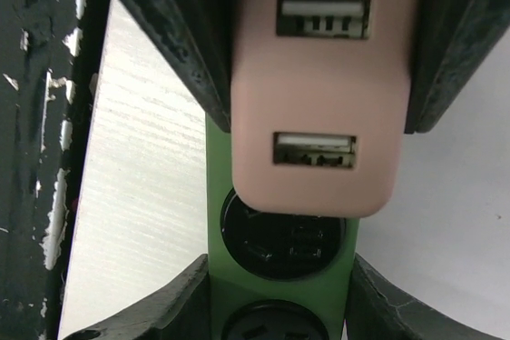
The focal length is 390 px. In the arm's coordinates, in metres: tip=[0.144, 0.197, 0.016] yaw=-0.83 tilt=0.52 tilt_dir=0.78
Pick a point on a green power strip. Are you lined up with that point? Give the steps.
Green power strip: at (240, 287)
Going straight down, the gripper lands at: (278, 260)
Gap right in the picture ≈ -0.011 m
Gap up in the picture ≈ 0.004 m
Picture right, in the arm's axes = (cos(yaw), sin(yaw)) = (cos(-0.83), sin(-0.83)) = (0.675, -0.738)
Picture up, in the arm's axes = (-sin(yaw), cos(yaw)) = (0.738, 0.675)
Move = gap right × picture right + gap up × picture up = -0.011 × (0.675, -0.738) + 0.004 × (0.738, 0.675) = (-0.004, 0.011) m
Target = tip + move = (0.144, 0.197) + (-0.004, 0.011) = (0.140, 0.208) m
Length of the move = √((-0.004)² + 0.011²) = 0.012 m
Lined up (within 0.02 m)? 0.012 < 0.02, so yes
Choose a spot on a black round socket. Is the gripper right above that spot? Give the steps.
Black round socket: at (283, 246)
Going straight down, the gripper lands at: (278, 260)
Gap right in the picture ≈ 0.002 m
Gap up in the picture ≈ 0.020 m
Picture right, in the arm's axes = (cos(yaw), sin(yaw)) = (cos(-0.83), sin(-0.83)) = (0.675, -0.738)
Picture up, in the arm's axes = (-sin(yaw), cos(yaw)) = (0.738, 0.675)
Move = gap right × picture right + gap up × picture up = 0.002 × (0.675, -0.738) + 0.020 × (0.738, 0.675) = (0.016, 0.012) m
Target = tip + move = (0.144, 0.197) + (0.016, 0.012) = (0.160, 0.209) m
Length of the move = √(0.016² + 0.012²) = 0.02000 m
Lined up (within 0.02 m)? 0.02000 ≥ 0.02, so no
